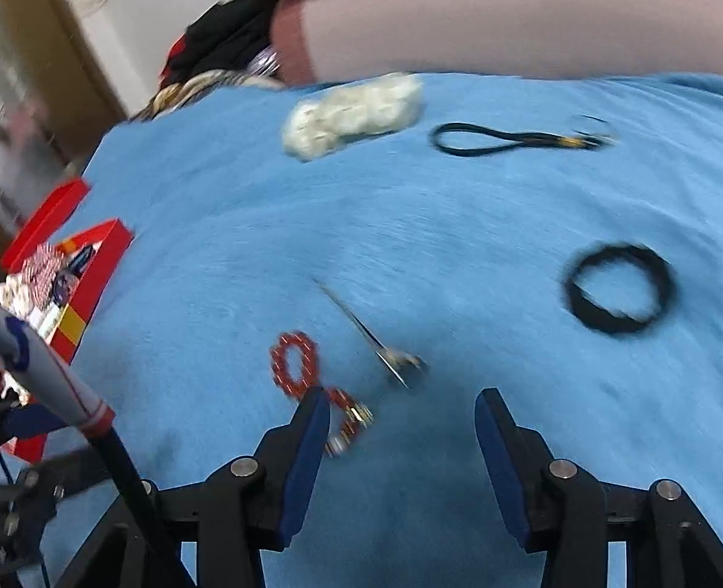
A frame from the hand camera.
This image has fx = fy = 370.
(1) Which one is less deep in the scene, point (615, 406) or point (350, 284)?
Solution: point (615, 406)
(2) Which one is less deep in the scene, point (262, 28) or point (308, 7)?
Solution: point (308, 7)
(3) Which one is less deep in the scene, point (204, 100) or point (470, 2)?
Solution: point (470, 2)
